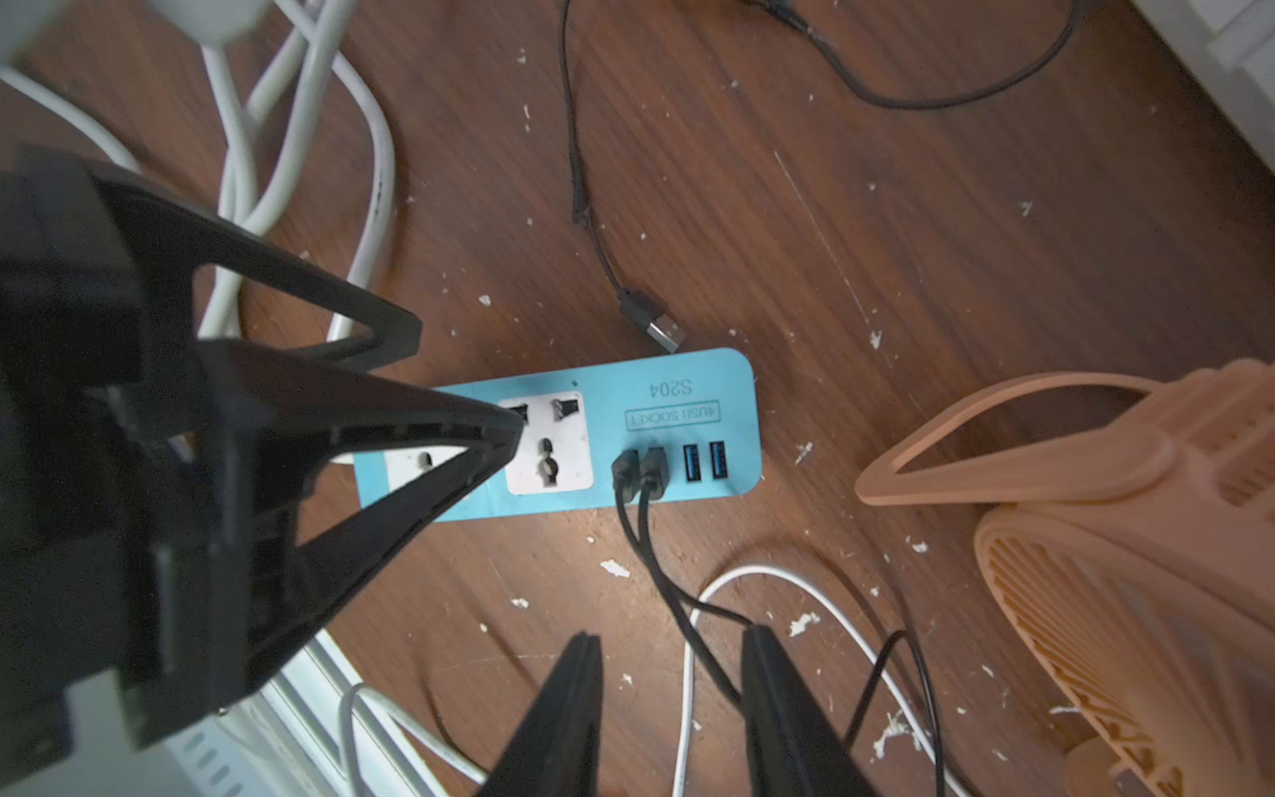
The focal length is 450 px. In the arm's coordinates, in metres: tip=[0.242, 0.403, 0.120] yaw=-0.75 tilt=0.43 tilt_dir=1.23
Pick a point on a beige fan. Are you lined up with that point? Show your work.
Beige fan: pixel (1126, 538)
Going straight down, the gripper lands at: (690, 512)
Offset right in the picture ≈ 0.089 m
Offset up in the picture ≈ 0.029 m, ignoring height (the point only appears below the landing spot because of the viewpoint)
Picture right, in the arm's axes = (cos(yaw), sin(yaw)) = (cos(-0.75), sin(-0.75)) = (0.732, -0.682)
Picture up, in the arm's axes = (-sin(yaw), cos(yaw)) = (0.682, 0.732)
Move = offset right * picture right + offset up * picture up = 0.089 * (0.732, -0.682) + 0.029 * (0.682, 0.732) = (0.085, -0.039) m
Goal = tip + move = (0.242, 0.403) + (0.085, -0.039) = (0.327, 0.364) m
Distance to move = sqrt(0.085^2 + (-0.039)^2) = 0.094 m
Lined up (within 0.02 m)? 0.094 >= 0.02, so no
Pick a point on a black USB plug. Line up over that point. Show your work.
Black USB plug: pixel (644, 311)
Going straight down, the gripper lands at: (690, 512)
Offset right in the picture ≈ -0.019 m
Offset up in the picture ≈ 0.079 m
Picture right, in the arm's axes = (cos(yaw), sin(yaw)) = (cos(-0.75), sin(-0.75)) = (0.732, -0.682)
Picture up, in the arm's axes = (-sin(yaw), cos(yaw)) = (0.682, 0.732)
Move = offset right * picture right + offset up * picture up = -0.019 * (0.732, -0.682) + 0.079 * (0.682, 0.732) = (0.040, 0.071) m
Goal = tip + move = (0.242, 0.403) + (0.040, 0.071) = (0.282, 0.474) m
Distance to move = sqrt(0.040^2 + 0.071^2) = 0.081 m
Lined up before the move (within 0.02 m)? 0.081 >= 0.02, so no
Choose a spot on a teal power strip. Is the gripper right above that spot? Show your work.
Teal power strip: pixel (679, 402)
Going straight down, the gripper lands at: (690, 512)
Offset right in the picture ≈ -0.001 m
Offset up in the picture ≈ 0.047 m
Picture right, in the arm's axes = (cos(yaw), sin(yaw)) = (cos(-0.75), sin(-0.75)) = (0.732, -0.682)
Picture up, in the arm's axes = (-sin(yaw), cos(yaw)) = (0.682, 0.732)
Move = offset right * picture right + offset up * picture up = -0.001 * (0.732, -0.682) + 0.047 * (0.682, 0.732) = (0.031, 0.035) m
Goal = tip + move = (0.242, 0.403) + (0.031, 0.035) = (0.273, 0.438) m
Distance to move = sqrt(0.031^2 + 0.035^2) = 0.047 m
Lined up (within 0.02 m)? 0.047 >= 0.02, so no
